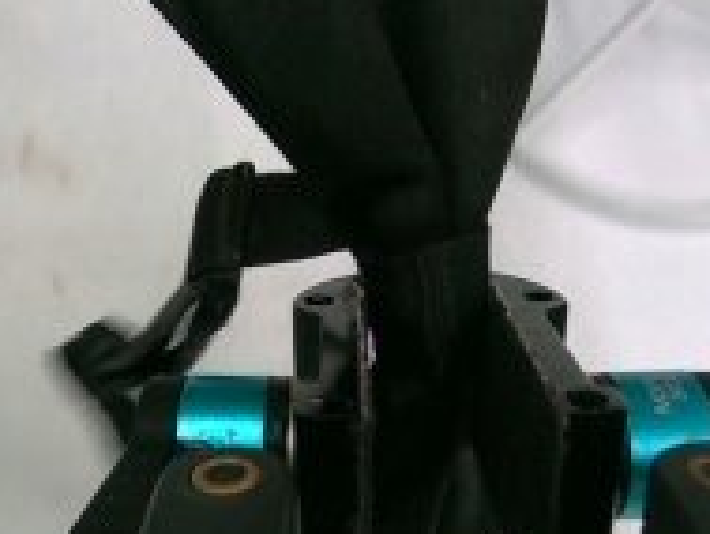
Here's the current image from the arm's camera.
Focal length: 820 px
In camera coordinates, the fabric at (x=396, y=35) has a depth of 3.2 in.
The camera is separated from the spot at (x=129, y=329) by 8.0 in.
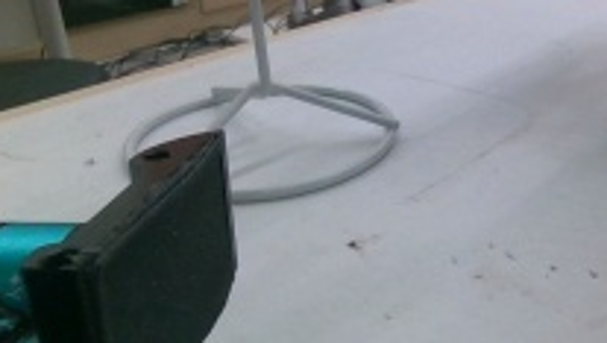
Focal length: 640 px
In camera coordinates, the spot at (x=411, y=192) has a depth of 10.9 in.
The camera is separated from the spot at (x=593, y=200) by 10.0 in.
